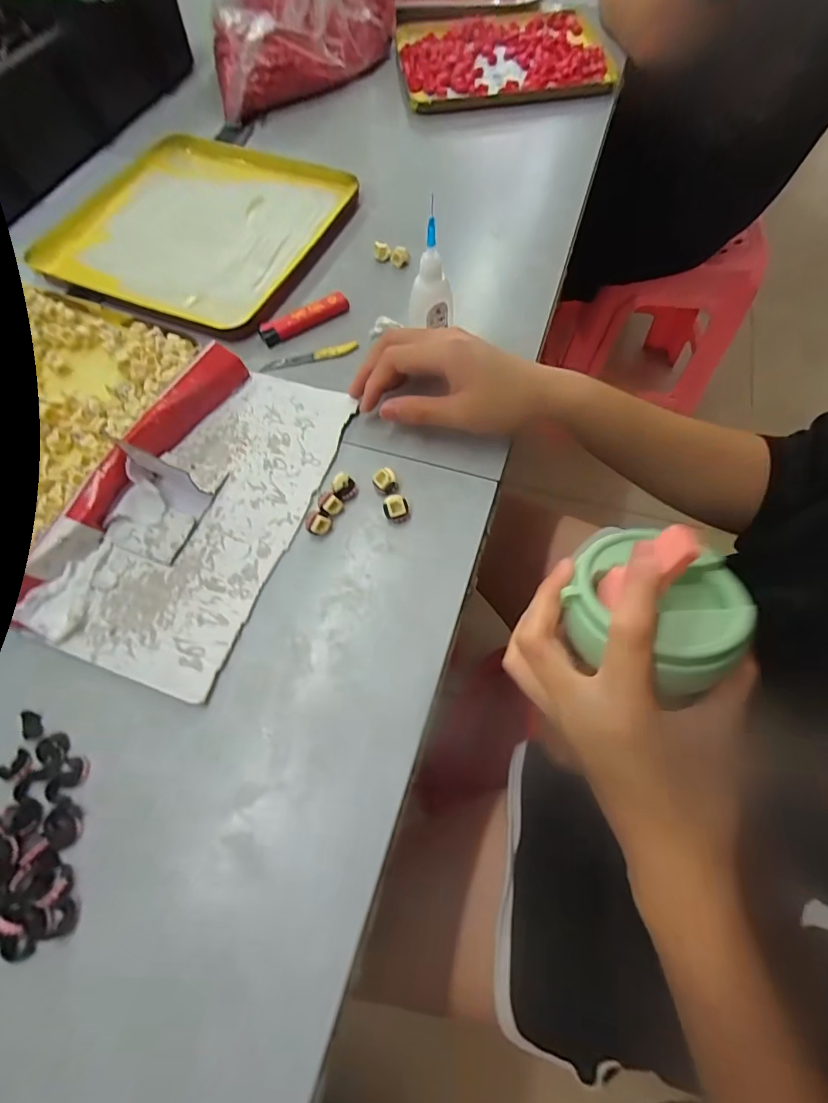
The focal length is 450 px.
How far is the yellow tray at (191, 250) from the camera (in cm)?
43.3
